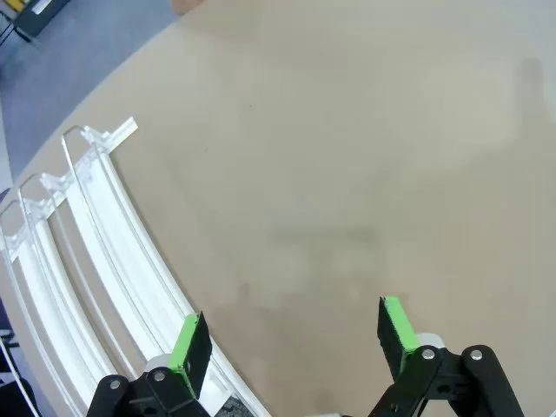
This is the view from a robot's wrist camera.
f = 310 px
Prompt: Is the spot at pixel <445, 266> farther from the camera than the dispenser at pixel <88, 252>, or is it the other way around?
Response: the dispenser at pixel <88, 252>

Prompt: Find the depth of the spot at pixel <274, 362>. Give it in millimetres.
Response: 238 mm

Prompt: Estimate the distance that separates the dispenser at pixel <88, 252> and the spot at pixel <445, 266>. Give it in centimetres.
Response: 32.9 cm

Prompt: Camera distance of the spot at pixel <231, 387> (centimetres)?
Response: 23.3 cm

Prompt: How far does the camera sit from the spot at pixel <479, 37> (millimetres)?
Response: 245 mm

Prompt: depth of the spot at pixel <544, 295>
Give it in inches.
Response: 8.3 in

